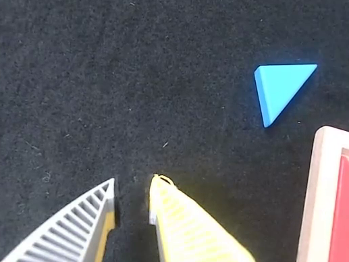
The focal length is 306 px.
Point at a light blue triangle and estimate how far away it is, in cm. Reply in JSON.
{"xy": [280, 90], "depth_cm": 16.3}
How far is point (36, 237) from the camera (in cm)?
9.3
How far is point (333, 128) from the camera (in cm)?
16.1
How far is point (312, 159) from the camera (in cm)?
16.1
